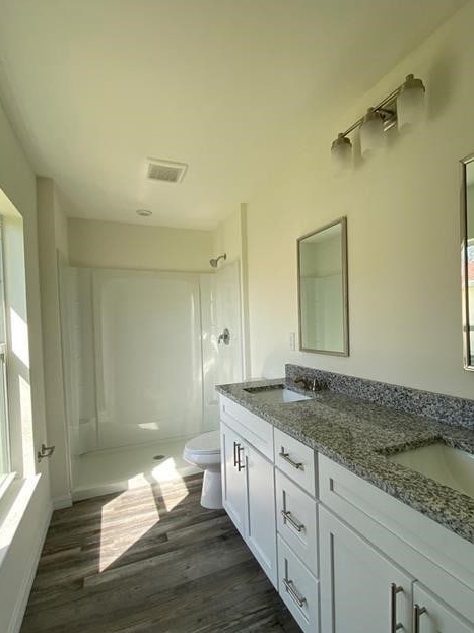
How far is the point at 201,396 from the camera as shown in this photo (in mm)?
3489

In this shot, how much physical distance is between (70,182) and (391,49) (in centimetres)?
208

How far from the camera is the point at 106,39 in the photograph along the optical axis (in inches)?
48.0

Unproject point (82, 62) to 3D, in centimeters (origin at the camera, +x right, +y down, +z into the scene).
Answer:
(-60, -99, 132)

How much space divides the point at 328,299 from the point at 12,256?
5.82 feet

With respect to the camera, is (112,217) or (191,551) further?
(112,217)

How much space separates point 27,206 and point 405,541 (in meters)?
2.39

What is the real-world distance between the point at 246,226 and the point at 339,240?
1.17 metres

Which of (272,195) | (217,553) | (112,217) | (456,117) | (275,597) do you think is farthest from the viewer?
(112,217)

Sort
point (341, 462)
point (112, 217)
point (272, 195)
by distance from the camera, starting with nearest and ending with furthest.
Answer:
point (341, 462)
point (272, 195)
point (112, 217)

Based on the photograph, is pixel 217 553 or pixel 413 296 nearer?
pixel 413 296

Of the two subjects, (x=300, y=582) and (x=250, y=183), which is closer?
(x=300, y=582)

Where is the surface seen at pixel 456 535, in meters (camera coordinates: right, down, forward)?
(0.45, 0.45, 0.60)

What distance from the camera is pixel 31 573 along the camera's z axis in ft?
5.14

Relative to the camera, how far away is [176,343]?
3.43 m

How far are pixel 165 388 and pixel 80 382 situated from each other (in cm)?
82

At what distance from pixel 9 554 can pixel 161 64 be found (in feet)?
6.81

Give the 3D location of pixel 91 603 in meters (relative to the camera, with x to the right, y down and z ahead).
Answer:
(-0.68, 1.35, 1.42)

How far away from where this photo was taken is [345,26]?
1166mm

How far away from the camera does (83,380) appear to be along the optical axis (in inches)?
120

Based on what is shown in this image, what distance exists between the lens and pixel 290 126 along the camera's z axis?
68.8 inches

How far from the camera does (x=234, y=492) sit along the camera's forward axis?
1773 mm

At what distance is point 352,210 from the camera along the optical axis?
162cm
